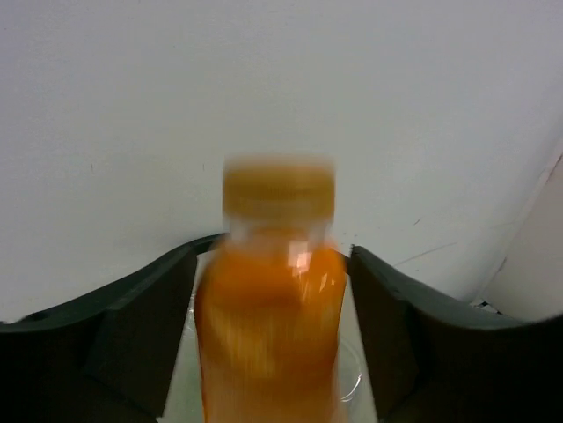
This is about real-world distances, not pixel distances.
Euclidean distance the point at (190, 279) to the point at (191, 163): 4.8 inches
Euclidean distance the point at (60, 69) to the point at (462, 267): 24.6 inches
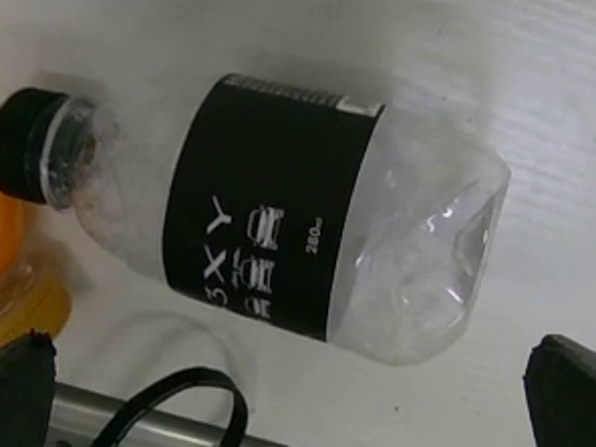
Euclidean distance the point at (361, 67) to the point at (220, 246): 2.7 inches
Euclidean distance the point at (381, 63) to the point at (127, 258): 3.4 inches
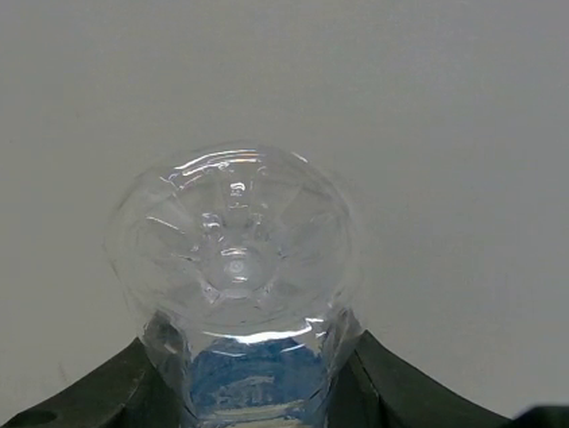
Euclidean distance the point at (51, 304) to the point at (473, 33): 15.3 inches
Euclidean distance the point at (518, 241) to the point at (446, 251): 1.5 inches
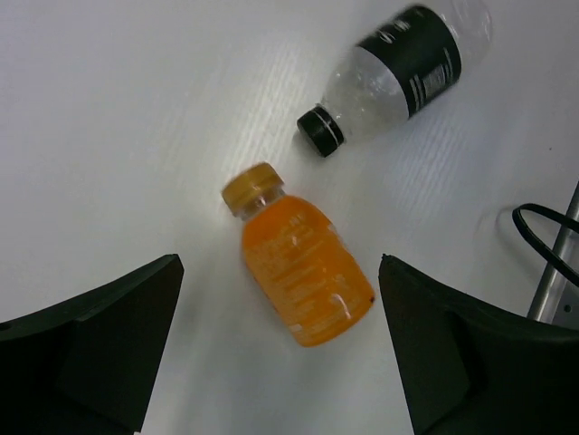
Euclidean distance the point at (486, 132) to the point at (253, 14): 7.9 inches
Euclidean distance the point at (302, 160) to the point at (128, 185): 5.0 inches
